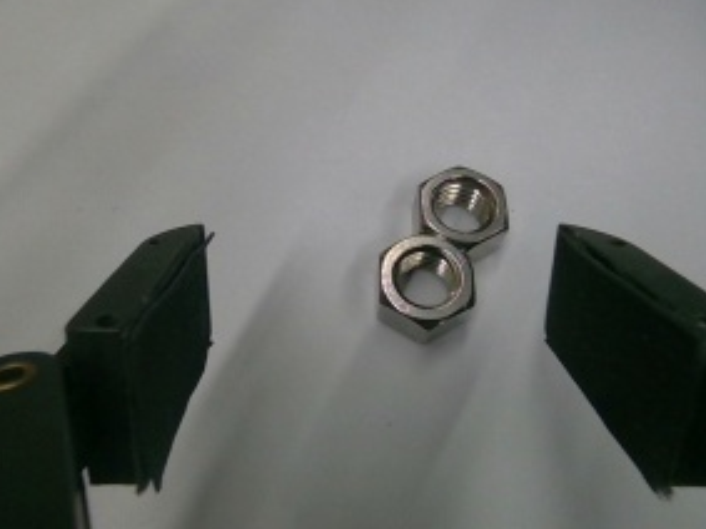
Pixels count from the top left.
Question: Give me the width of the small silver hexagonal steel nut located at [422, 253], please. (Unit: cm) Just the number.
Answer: 2

